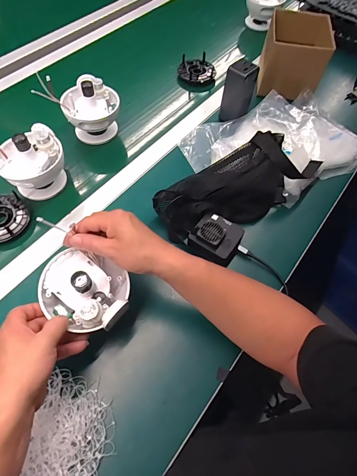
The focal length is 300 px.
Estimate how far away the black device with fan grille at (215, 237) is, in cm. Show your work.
Edges: (191, 231), (237, 253)
Real span: about 8.9 cm
Apparent span = sqrt((237 - 191)^2 + (253 - 231)^2) = 51 px
Depth = focal length * real span / apparent span = 300 * 8.9 / 51 = 52.4 cm
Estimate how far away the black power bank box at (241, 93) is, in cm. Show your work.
Edges: (244, 58), (230, 120)
Real span: about 13.5 cm
Apparent span = sqrt((244 - 230)^2 + (120 - 58)^2) = 64 px
Depth = focal length * real span / apparent span = 300 * 13.5 / 64 = 63.3 cm
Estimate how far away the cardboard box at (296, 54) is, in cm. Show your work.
Edges: (291, 10), (292, 100)
Real span: about 21.1 cm
Apparent span = sqrt((292 - 291)^2 + (100 - 10)^2) = 90 px
Depth = focal length * real span / apparent span = 300 * 21.1 / 90 = 70.3 cm
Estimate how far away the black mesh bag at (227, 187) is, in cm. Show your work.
Edges: (173, 243), (312, 160)
Real span: about 29.8 cm
Apparent span = sqrt((312 - 173)^2 + (243 - 160)^2) = 162 px
Depth = focal length * real span / apparent span = 300 * 29.8 / 162 = 55.2 cm
